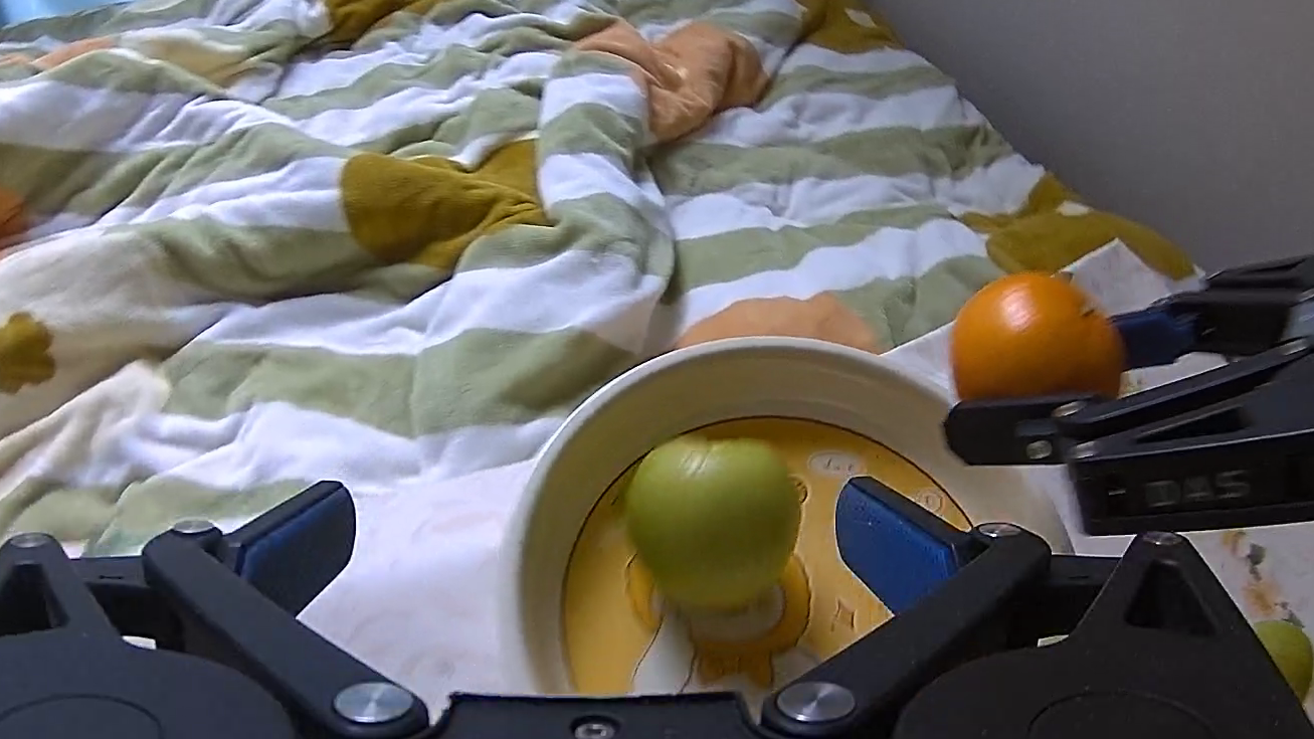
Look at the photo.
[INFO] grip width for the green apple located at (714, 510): 5.1 cm
